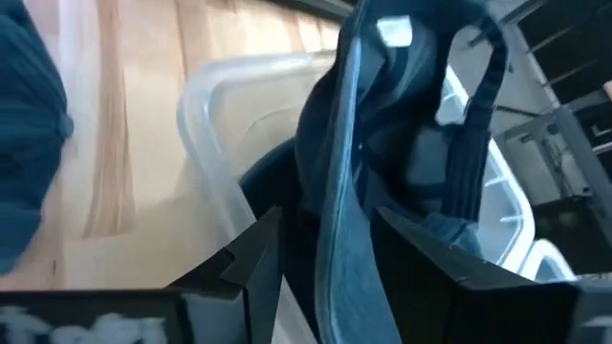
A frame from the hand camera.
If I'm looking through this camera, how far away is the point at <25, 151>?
I'd estimate 0.211 metres.

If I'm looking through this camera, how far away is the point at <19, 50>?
I'd estimate 0.236 metres.

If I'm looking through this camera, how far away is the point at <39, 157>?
I'd estimate 0.217 metres.

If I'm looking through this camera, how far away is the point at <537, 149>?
I'd estimate 2.496 metres.

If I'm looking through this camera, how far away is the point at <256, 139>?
I'd estimate 0.328 metres.

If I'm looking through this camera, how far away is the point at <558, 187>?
I'd estimate 2.371 metres.

